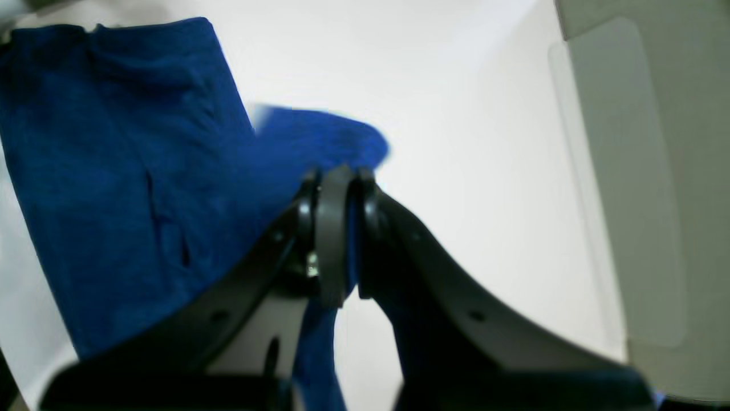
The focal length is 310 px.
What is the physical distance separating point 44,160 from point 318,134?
0.596ft

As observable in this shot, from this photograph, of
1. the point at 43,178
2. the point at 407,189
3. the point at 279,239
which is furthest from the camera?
the point at 407,189

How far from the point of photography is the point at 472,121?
1.226ft

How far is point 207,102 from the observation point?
0.229 metres

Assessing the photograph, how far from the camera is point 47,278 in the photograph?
18.8 centimetres

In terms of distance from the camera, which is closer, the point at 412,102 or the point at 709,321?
the point at 412,102

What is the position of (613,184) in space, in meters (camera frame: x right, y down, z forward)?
(0.413, -0.036, 0.513)

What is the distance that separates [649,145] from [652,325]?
0.304 m

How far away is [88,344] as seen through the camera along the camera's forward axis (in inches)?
7.36

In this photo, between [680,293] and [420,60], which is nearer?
[420,60]

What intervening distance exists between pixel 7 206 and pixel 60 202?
0.026 meters

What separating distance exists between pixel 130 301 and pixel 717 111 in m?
0.704

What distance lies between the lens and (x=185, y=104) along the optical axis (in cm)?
22.3

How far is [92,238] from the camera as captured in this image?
188 mm

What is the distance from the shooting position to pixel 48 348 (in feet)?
0.609

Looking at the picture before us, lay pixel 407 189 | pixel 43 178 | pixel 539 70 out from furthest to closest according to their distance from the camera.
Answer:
1. pixel 539 70
2. pixel 407 189
3. pixel 43 178

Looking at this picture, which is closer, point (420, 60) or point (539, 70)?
point (420, 60)

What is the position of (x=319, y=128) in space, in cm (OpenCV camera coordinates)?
(-3.9, -6.8, 27.7)

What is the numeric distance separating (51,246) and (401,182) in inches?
10.64

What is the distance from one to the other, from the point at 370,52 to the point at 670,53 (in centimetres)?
46.5

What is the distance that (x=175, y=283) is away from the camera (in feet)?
0.659

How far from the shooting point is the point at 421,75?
339mm

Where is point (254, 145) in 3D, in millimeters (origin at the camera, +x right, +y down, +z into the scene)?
(-83, -46, 238)
